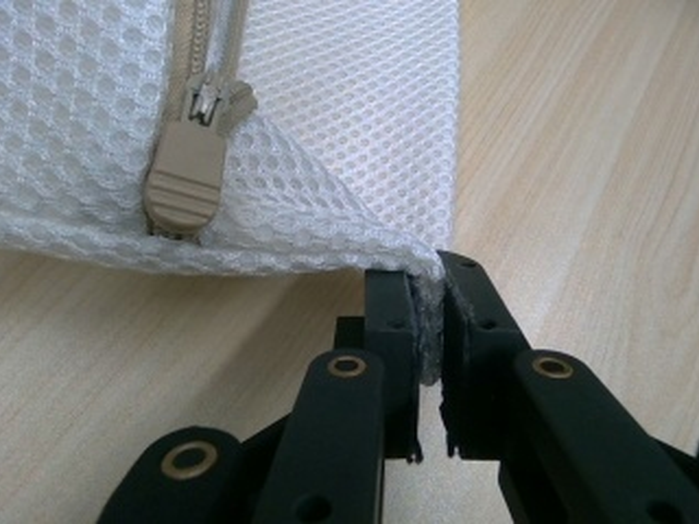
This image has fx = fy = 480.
From where this photo was taken, how far away is the spot at pixel [518, 415], in cm? Leave out the unit. -> 6.6
From where this photo was taken, how far away is the spot at pixel [206, 350], in cm? Leave out the unit. -> 11.3
From where this photo was taken, how far away is the spot at pixel [276, 132], in cm? Leave out the unit. -> 10.9
From where this photo was taken, how far away is the spot at pixel [422, 311], in cm? Leave out the unit. -> 9.1
From where this photo was taken, how far away is the spot at pixel [90, 284], in cm? Leave out the unit. -> 11.3
From where this photo was taken, how far away is the spot at pixel [658, 287], in cm? Leave out the unit. -> 14.6
